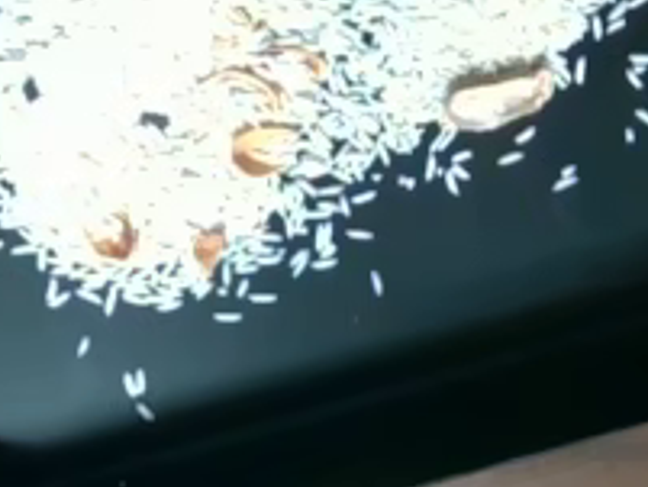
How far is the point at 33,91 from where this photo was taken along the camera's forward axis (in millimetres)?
256

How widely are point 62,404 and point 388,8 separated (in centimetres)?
13.3

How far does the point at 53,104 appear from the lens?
25.7 centimetres

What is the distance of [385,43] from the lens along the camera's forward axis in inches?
10.40

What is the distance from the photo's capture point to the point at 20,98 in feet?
0.84

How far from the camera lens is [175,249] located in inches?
10.55

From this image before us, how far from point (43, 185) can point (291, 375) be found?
0.270 ft

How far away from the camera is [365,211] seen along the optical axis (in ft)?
0.90

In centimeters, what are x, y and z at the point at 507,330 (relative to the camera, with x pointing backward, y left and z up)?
(-28.4, -4.7, -2.3)

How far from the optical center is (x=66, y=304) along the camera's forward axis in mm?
268

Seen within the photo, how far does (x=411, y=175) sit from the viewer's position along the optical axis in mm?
272

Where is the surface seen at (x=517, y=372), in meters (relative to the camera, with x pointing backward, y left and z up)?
(-0.283, -0.050, -0.034)

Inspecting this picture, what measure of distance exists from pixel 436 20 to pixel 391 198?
46 mm

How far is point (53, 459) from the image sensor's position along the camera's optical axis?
276 mm

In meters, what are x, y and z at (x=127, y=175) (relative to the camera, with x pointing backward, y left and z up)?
(-0.262, 0.050, 0.017)

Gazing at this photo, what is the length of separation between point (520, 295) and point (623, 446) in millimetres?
54

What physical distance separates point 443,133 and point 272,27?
51mm

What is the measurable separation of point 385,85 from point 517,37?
35mm
